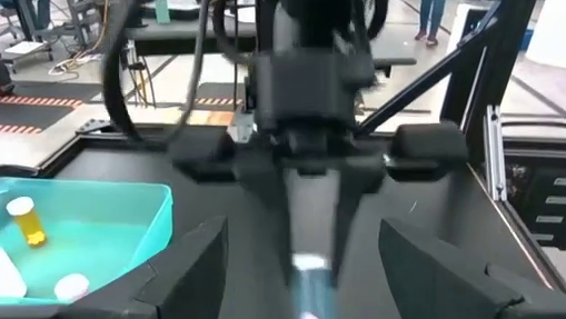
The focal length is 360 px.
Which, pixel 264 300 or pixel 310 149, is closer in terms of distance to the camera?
pixel 310 149

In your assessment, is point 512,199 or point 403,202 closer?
point 403,202

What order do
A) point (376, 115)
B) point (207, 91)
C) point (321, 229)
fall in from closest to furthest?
point (321, 229) < point (376, 115) < point (207, 91)

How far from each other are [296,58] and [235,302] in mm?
296

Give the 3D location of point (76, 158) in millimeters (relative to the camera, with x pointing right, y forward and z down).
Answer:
(-378, 643, -2)

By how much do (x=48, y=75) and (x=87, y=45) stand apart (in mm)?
764

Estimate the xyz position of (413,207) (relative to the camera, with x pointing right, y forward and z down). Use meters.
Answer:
(0.190, 0.531, 0.070)

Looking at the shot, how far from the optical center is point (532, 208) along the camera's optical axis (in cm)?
67.0

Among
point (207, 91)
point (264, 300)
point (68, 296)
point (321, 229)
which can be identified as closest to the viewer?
point (321, 229)

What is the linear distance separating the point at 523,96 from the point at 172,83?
3013mm

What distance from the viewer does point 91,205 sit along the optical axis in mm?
476

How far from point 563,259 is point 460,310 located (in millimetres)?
1922

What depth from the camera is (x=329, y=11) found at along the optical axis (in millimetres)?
214

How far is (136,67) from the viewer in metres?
1.00

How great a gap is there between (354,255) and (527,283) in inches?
15.67

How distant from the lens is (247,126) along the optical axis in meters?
0.70

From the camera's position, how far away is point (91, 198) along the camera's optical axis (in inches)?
18.57

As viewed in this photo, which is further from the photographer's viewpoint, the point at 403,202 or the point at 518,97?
the point at 518,97

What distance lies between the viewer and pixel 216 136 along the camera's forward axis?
0.786 ft

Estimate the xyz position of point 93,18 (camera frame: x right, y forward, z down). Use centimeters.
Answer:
(-215.4, 404.6, -160.5)

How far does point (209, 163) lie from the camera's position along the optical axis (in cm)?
24.0

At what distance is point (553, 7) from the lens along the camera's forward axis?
3421mm

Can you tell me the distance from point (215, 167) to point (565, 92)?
3913 mm
